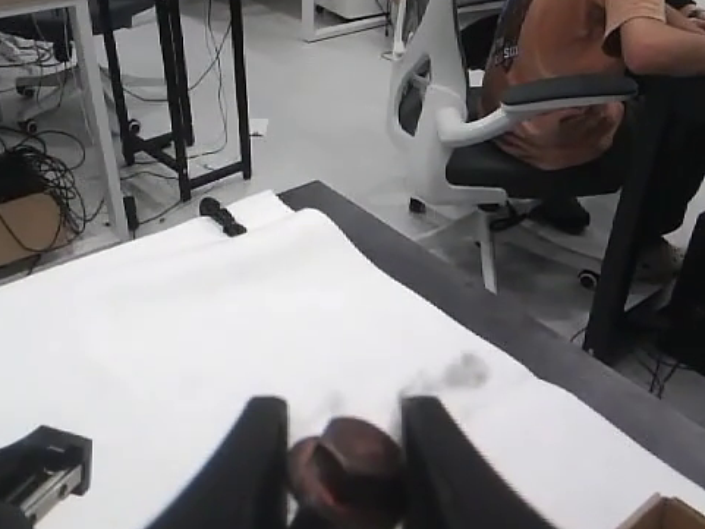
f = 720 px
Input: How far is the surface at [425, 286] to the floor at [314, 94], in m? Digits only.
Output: 2.428
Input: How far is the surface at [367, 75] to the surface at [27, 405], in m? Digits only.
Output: 2.831
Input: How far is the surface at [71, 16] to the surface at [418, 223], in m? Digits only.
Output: 1.111
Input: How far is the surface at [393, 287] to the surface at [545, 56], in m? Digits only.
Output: 0.968
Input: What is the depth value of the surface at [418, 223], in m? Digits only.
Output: 2.216
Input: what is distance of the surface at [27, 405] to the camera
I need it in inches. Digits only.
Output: 23.2
